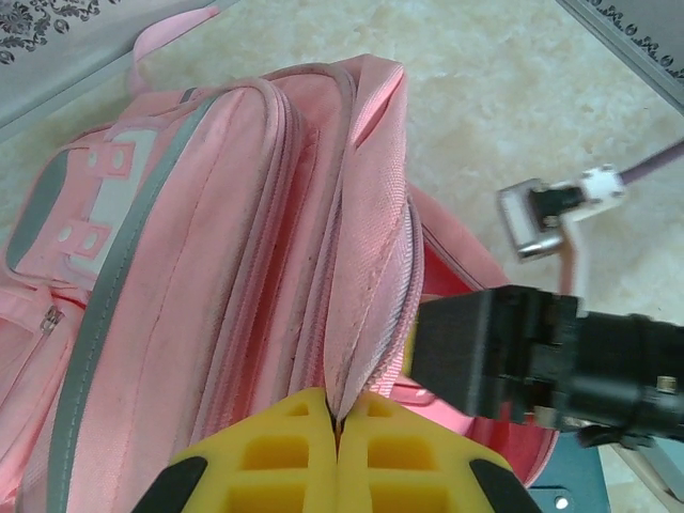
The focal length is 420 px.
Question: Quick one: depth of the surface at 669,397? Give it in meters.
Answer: 0.18

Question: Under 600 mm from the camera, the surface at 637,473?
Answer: Yep

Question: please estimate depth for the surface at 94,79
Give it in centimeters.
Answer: 45

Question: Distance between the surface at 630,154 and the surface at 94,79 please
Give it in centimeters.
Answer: 58

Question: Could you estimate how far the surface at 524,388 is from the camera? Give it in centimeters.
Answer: 19

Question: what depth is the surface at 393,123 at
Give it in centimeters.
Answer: 11

